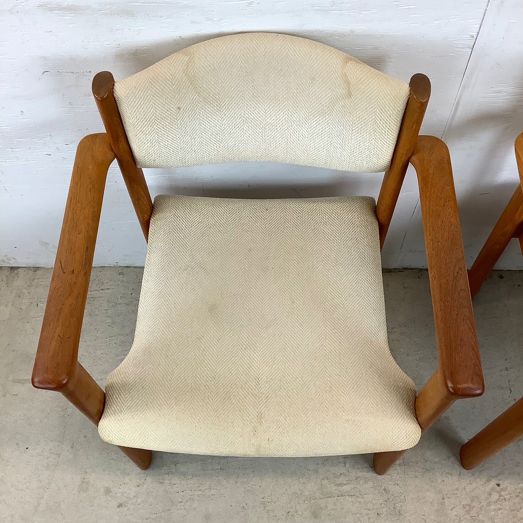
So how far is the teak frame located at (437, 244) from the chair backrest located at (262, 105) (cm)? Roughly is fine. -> Around 34 cm
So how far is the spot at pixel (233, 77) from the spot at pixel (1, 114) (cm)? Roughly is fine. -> Around 44 cm
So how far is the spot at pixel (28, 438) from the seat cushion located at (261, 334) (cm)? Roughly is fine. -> Around 63 cm
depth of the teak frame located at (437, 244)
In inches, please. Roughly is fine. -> Around 43 in
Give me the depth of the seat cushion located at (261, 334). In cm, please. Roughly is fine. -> Around 118 cm
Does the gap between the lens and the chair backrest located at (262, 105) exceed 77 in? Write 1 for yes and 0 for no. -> 0
